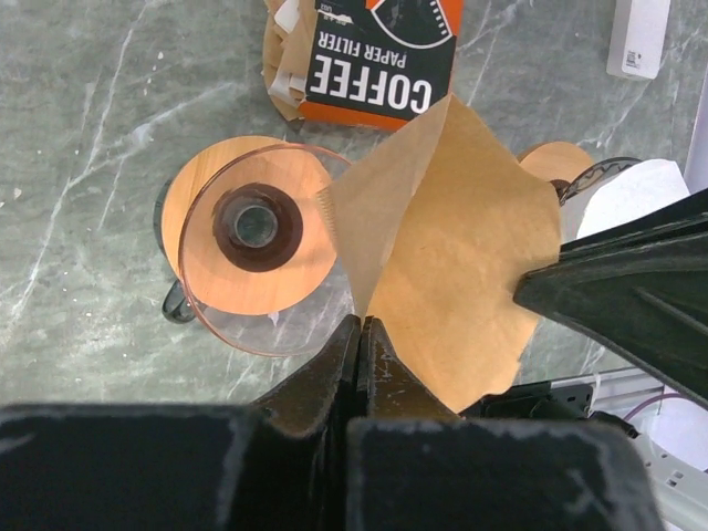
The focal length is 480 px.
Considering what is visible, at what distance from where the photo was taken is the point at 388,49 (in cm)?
38.8

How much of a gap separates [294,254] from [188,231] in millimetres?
71

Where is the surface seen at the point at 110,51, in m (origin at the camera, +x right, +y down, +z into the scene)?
(-0.178, -0.157, 0.361)

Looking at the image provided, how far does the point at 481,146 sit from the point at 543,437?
0.430ft

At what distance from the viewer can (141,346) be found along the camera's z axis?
41.4 cm

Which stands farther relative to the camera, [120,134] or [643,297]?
[120,134]

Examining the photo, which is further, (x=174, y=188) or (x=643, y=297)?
(x=174, y=188)

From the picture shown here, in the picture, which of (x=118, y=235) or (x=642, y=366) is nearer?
(x=642, y=366)

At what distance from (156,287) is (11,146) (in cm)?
14.0

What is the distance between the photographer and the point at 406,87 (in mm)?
403

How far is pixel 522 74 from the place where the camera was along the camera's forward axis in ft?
1.69

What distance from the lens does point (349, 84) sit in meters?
0.38

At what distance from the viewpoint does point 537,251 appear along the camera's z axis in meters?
0.15

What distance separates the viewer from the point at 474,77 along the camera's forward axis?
490mm

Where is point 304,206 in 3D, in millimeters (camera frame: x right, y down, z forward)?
(-33, -41, 333)

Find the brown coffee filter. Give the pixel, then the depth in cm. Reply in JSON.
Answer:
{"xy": [460, 254], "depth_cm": 15.5}

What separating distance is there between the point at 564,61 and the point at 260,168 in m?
0.41

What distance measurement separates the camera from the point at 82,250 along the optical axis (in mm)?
381
